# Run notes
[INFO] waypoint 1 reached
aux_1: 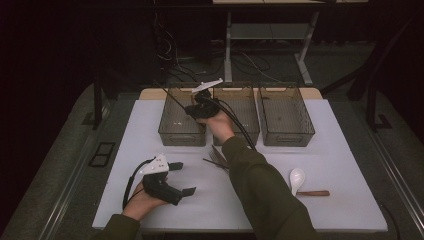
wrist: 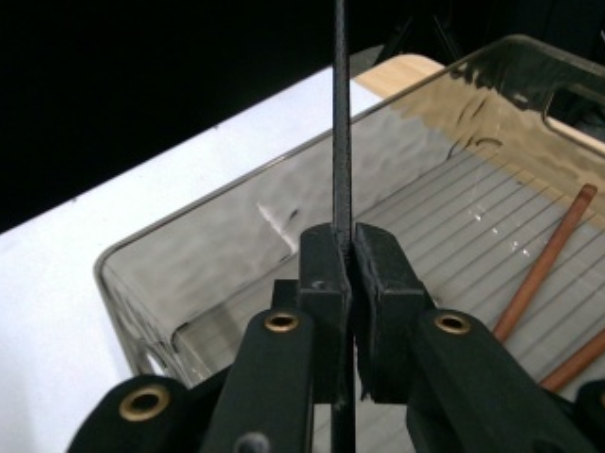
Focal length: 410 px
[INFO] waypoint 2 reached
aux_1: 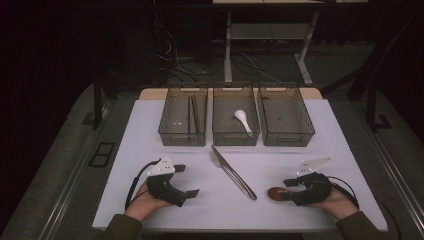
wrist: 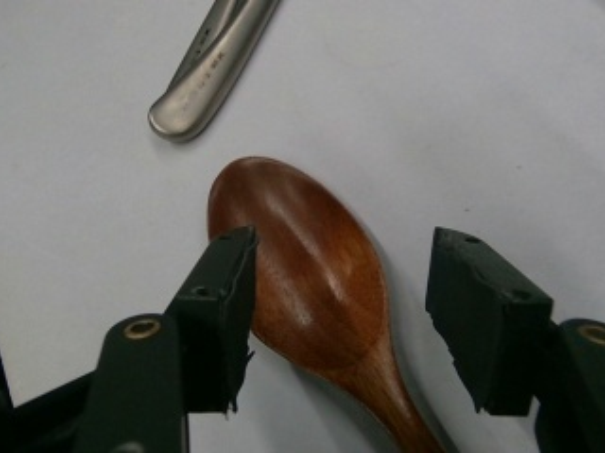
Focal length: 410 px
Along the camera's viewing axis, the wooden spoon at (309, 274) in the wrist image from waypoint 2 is 109 millimeters out.
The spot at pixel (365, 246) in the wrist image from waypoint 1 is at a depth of 91 millimeters.
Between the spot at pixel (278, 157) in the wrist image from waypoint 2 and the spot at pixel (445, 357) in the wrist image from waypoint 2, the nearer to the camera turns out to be the spot at pixel (445, 357) in the wrist image from waypoint 2.
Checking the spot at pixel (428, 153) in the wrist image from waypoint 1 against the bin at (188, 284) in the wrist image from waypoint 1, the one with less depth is the bin at (188, 284) in the wrist image from waypoint 1.
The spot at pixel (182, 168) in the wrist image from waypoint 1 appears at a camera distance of 318 millimeters.
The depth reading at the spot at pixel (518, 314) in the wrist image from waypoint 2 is 65 millimeters.
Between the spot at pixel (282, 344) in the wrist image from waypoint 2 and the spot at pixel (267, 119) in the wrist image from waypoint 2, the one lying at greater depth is the spot at pixel (267, 119) in the wrist image from waypoint 2.
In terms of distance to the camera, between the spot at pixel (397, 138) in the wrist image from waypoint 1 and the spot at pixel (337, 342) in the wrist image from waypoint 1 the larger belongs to the spot at pixel (397, 138) in the wrist image from waypoint 1.
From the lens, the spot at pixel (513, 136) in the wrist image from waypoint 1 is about 278 millimeters away.
